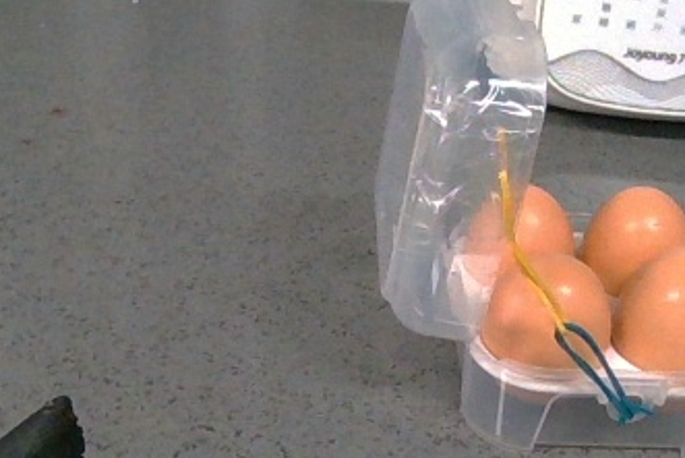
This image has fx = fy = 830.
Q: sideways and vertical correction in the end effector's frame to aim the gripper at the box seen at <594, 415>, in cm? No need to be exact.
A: right 7 centimetres and down 11 centimetres
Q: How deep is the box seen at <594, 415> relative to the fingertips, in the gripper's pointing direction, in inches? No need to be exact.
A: 5 inches
